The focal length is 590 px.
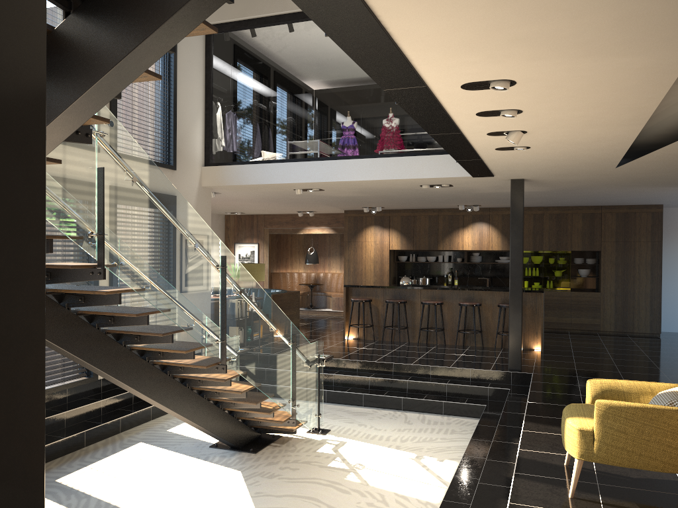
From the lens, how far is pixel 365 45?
9.90ft

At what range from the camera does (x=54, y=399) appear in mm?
6757

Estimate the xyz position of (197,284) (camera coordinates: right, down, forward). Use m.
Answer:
(-1.14, 0.18, 4.74)

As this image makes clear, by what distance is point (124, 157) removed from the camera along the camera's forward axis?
3934 millimetres

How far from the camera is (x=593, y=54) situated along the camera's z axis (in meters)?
3.16

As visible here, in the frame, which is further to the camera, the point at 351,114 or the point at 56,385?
the point at 351,114

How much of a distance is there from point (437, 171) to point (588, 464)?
4.66 meters

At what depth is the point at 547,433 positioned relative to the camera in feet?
17.4

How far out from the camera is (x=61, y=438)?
6.19 metres

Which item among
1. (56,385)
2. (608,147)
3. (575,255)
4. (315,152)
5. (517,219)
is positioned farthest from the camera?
(315,152)

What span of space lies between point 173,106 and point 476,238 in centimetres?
737

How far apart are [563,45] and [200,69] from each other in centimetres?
753

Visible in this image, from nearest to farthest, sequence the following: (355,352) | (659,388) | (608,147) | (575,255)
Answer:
(659,388) → (608,147) → (355,352) → (575,255)

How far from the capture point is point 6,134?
91 cm

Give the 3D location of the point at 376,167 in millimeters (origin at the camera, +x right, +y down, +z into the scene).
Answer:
(542, -1367, 8499)

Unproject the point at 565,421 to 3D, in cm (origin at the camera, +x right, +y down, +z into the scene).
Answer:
(157, 111, 407)

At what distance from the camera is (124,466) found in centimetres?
589

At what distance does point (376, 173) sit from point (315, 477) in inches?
176

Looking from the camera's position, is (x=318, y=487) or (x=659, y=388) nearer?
(x=659, y=388)

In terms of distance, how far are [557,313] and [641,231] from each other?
2370 millimetres

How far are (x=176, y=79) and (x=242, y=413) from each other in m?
5.21

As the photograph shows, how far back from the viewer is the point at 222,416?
6.10 m
